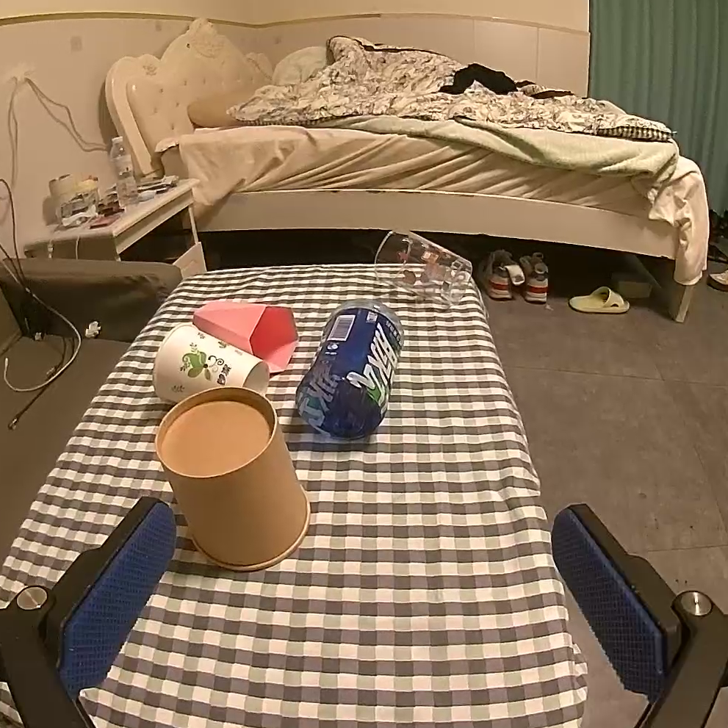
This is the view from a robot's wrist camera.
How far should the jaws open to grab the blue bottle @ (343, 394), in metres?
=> ~0.059 metres.
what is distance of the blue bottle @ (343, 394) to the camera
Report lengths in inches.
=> ~12.6 inches.
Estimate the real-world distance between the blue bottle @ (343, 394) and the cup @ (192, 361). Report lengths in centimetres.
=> ~12.7 centimetres.
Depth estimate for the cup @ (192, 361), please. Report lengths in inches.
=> ~13.5 inches.
